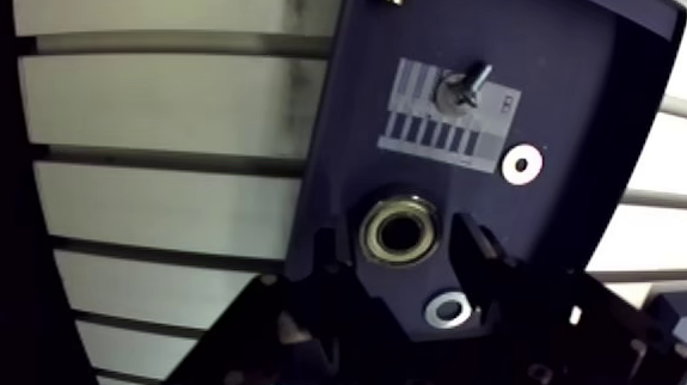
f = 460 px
Operator: Along the viewing direction, how far away is the spot at pixel (225, 212)?
Robot: 19.4 centimeters
Operator: The spot at pixel (442, 240) is how far from the spot at pixel (140, 110)?
Robot: 13.9 centimeters
Operator: Distance to the spot at pixel (442, 240) exceeds distance to the spot at pixel (446, 102) by how much?
Robot: 3.0 centimeters
